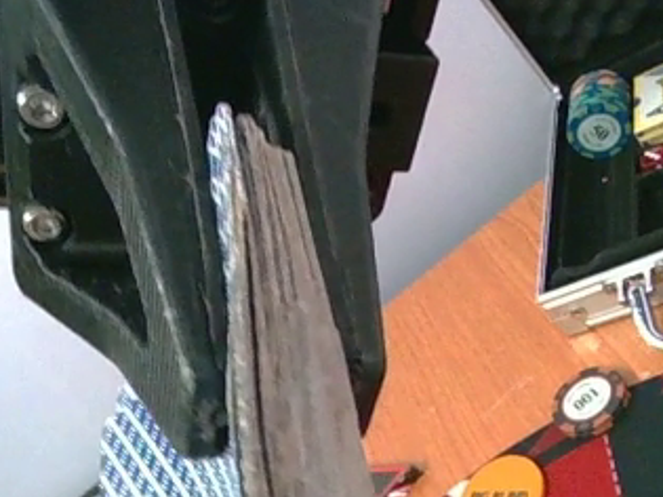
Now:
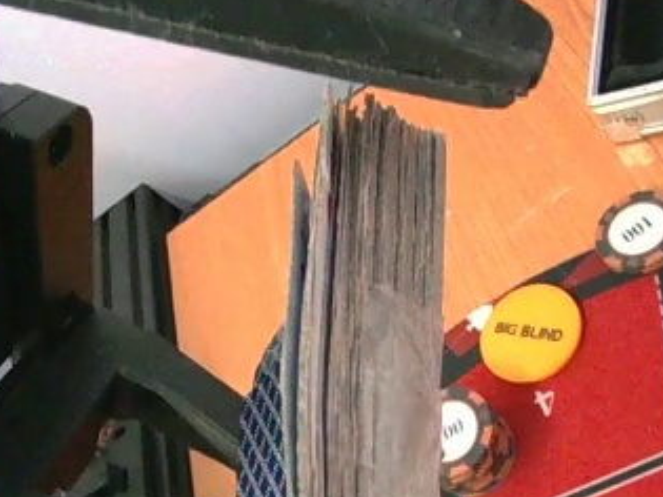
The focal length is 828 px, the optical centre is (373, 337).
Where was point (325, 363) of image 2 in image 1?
moved
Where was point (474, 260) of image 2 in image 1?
[454, 444]
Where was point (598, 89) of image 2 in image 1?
[544, 288]
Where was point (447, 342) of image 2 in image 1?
out of view
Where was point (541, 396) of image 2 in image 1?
out of view
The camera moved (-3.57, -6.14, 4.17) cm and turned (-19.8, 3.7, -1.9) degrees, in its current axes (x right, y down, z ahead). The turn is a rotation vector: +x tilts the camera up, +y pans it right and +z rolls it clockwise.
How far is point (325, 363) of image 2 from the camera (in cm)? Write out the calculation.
In image 1: it moved, so can't triangulate
Estimated depth ≈ 8.2 cm
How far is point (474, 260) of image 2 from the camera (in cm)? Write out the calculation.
In image 1: (454, 444)
Lens distortion: small
Corrected for the turn = (454, 444) rotated by (19.8, -3.7, 1.9) degrees = (402, 156)
Disparity in y = 156 - 260 = -104 px
Pixels from centre = 156 - 337 = -181 px
Depth = (focal length · move down - pixels from centre · move ahead) / disparity = (828 · (-6.14) - (-181) · 4.17) / (-104) = (-5083.92 - (-754.77)) / (-104) = -4329.15 / (-104) = 41.6 cm
